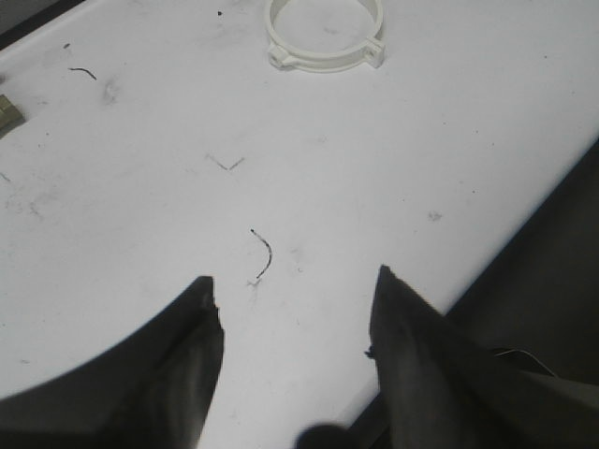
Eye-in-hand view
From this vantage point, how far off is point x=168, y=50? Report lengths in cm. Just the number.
47.2
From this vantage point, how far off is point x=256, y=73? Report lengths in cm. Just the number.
45.4
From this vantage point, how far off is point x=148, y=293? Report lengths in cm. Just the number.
35.4
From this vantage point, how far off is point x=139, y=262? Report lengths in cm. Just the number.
36.6
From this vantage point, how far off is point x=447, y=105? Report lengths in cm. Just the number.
42.8
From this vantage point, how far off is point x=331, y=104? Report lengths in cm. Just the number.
43.3
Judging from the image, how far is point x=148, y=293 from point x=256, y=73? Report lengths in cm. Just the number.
23.4
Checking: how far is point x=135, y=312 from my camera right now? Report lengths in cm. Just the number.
34.7
